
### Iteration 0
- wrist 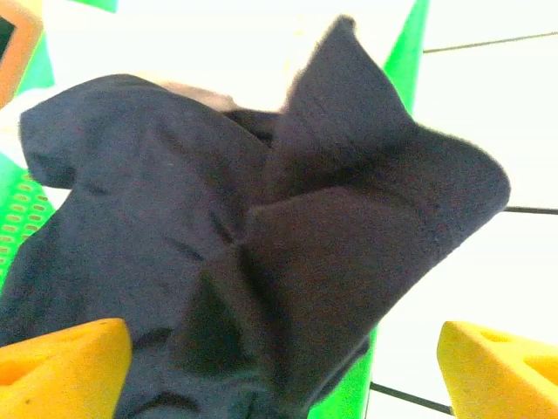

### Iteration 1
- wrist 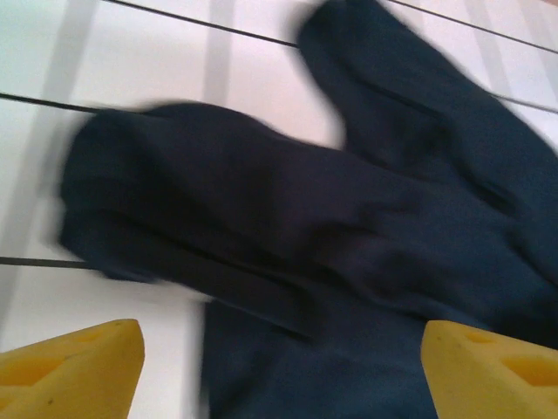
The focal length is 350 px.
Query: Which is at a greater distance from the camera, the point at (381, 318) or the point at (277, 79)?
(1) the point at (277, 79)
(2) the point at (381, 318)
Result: (1) the point at (277, 79)
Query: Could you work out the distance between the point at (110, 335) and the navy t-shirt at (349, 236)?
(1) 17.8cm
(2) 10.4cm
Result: (1) 17.8cm
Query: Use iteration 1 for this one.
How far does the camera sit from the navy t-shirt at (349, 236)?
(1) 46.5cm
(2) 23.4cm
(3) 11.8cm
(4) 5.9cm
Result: (2) 23.4cm
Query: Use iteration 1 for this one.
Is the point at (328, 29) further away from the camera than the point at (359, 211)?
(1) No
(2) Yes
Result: (2) Yes
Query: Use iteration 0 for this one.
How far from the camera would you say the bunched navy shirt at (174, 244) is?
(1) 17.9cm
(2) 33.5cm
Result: (1) 17.9cm
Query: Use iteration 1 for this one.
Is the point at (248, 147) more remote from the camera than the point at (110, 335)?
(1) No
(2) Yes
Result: (2) Yes
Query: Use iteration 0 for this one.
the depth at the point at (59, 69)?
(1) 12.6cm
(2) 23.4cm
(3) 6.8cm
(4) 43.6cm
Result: (2) 23.4cm
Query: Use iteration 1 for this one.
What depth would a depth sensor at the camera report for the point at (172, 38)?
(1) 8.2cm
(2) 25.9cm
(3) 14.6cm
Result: (2) 25.9cm
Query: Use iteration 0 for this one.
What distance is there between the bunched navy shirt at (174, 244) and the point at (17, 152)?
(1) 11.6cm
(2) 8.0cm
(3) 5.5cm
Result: (1) 11.6cm
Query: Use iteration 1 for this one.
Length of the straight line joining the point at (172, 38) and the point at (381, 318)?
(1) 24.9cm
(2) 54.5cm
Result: (1) 24.9cm
